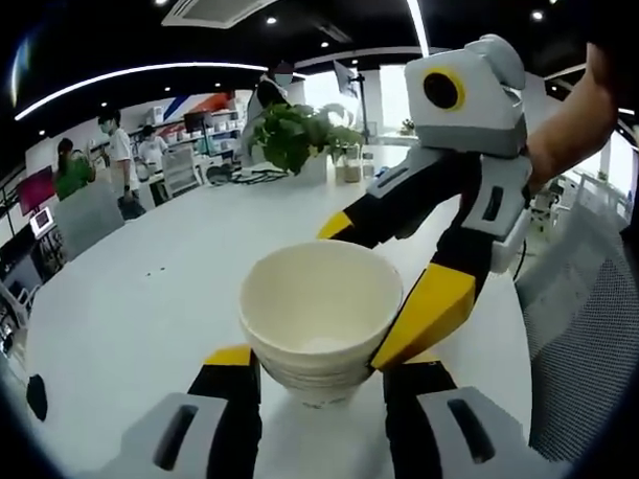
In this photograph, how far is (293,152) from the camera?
67.3cm

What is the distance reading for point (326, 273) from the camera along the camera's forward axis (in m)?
0.121

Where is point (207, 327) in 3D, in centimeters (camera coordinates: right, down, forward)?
(-14.2, 11.2, 24.0)

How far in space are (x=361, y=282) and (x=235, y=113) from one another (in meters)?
6.383

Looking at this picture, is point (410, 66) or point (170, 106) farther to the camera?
point (170, 106)

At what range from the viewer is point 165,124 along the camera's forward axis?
150.61 inches

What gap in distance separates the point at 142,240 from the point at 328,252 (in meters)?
0.658

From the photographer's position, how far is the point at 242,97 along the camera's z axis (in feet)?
16.515

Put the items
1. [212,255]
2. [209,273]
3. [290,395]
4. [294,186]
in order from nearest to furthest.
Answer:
[290,395] < [209,273] < [212,255] < [294,186]

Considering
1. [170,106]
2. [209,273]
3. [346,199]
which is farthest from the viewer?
[170,106]

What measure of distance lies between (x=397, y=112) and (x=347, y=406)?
572.4 cm

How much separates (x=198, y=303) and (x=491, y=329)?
1.289 ft

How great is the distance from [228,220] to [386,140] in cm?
338.7

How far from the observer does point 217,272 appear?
34.6 cm

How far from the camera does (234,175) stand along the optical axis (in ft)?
3.419

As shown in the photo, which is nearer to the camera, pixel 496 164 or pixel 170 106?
pixel 496 164

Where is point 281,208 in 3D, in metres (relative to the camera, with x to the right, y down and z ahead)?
(-0.099, -0.082, 0.578)

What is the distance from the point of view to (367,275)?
113 millimetres

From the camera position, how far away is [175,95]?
378.8 centimetres

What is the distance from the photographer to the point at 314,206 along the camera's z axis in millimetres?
569

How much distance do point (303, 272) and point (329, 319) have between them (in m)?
0.029

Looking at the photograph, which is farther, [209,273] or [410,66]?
[209,273]

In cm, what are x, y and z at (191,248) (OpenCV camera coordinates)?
(-27.9, 1.9, 42.8)
